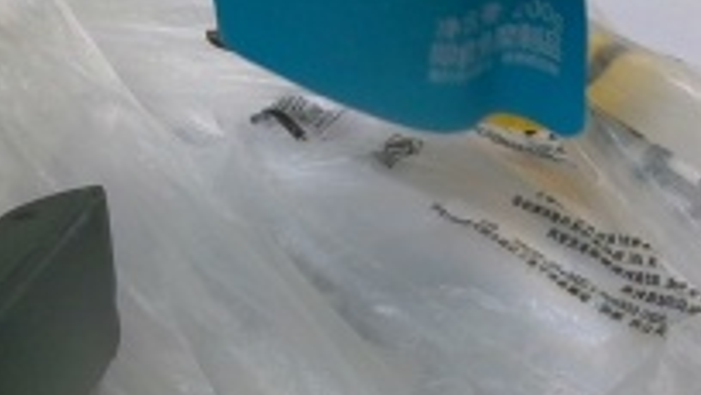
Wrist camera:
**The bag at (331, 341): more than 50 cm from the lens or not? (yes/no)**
no

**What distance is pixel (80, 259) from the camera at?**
8.6 cm

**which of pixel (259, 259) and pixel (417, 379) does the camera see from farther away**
pixel (259, 259)

